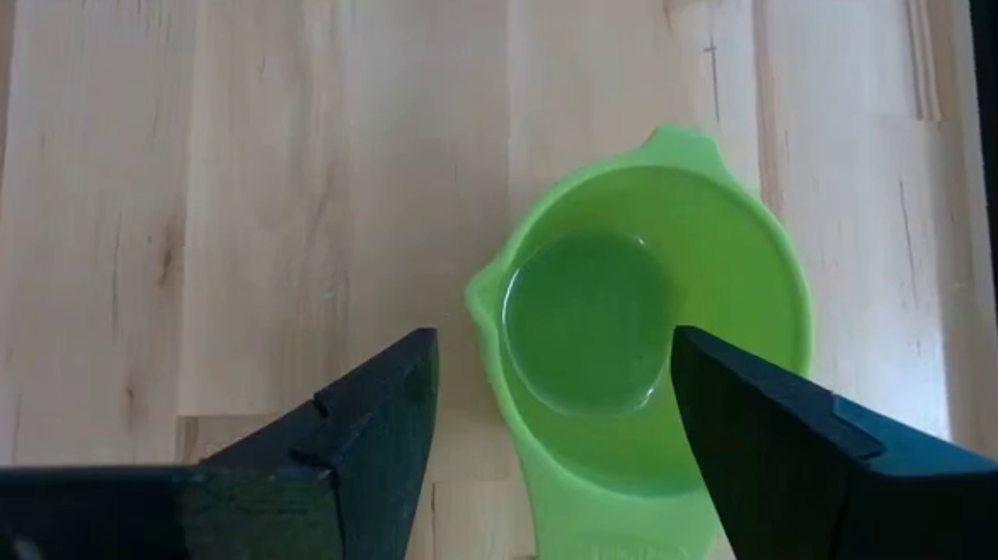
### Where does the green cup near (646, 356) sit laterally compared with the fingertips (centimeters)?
Right 3.2 centimeters

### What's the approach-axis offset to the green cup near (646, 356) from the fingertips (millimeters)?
Roughly 53 millimeters

